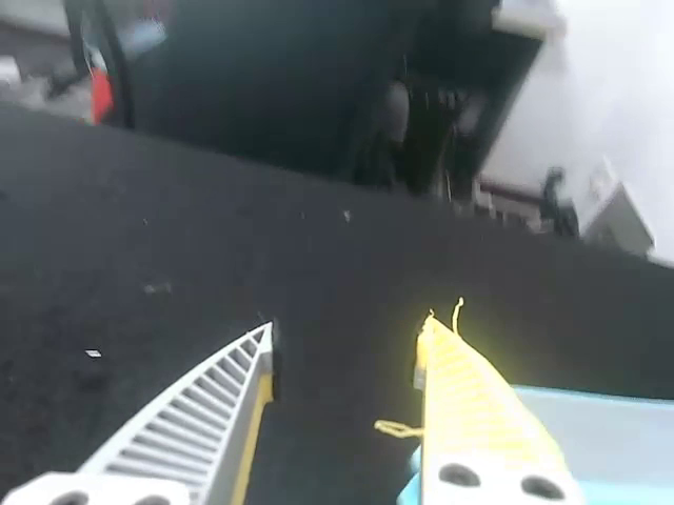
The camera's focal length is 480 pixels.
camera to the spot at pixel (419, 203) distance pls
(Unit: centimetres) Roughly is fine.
48 centimetres.
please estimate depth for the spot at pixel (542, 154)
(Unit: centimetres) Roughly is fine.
173 centimetres.
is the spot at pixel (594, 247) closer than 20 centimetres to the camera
No.
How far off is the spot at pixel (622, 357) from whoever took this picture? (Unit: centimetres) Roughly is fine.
38 centimetres.
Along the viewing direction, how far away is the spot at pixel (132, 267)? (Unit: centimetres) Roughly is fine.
36 centimetres.
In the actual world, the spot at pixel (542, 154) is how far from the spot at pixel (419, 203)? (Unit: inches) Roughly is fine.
57 inches.
